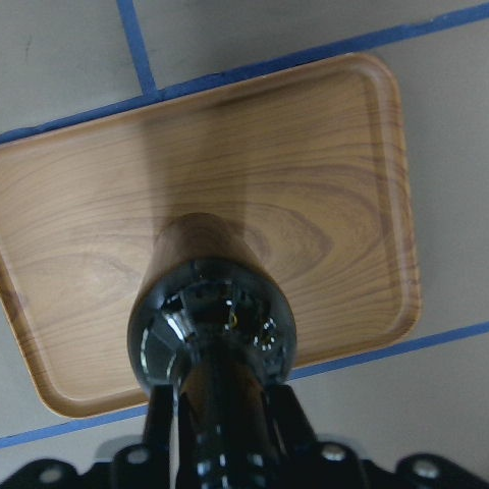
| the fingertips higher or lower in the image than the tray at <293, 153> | Lower |
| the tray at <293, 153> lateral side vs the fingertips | Right |
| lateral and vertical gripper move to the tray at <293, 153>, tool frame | Right: 3 inches / up: 4 inches |
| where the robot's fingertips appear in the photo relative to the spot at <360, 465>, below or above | Above |
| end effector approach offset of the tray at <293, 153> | 7 inches |
